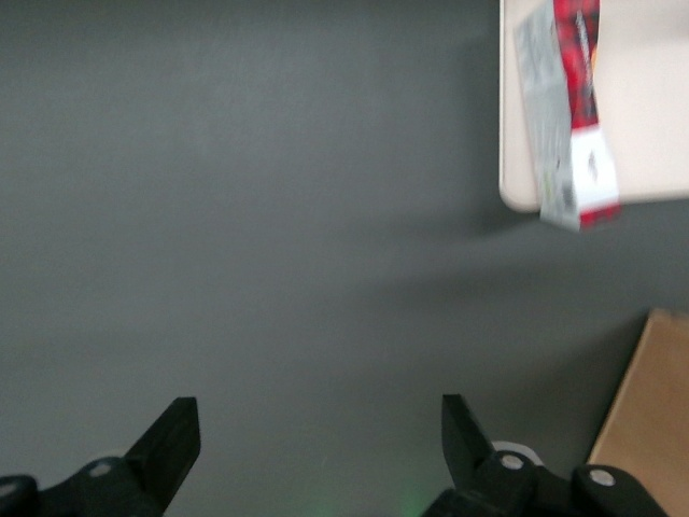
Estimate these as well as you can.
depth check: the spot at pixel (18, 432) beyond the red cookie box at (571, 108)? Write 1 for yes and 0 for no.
1

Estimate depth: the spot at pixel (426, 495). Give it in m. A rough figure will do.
0.63 metres

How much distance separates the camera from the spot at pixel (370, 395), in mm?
574 millimetres

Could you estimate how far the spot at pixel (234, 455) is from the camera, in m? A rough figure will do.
0.60 metres

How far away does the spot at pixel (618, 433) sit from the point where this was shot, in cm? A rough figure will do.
53 centimetres

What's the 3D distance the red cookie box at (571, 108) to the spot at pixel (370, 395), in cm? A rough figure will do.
42 centimetres

